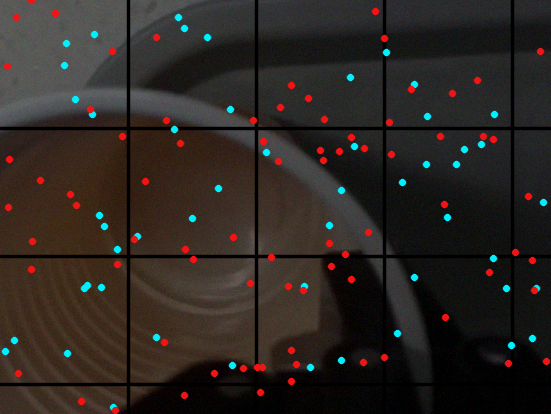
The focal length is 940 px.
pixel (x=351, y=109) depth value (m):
0.261
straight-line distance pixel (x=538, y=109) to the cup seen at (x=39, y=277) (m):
0.140
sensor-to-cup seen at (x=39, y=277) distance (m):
0.214
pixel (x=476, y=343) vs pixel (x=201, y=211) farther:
pixel (x=201, y=211)
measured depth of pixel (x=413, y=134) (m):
0.263
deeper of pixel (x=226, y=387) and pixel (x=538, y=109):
pixel (x=538, y=109)
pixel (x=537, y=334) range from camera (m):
0.278
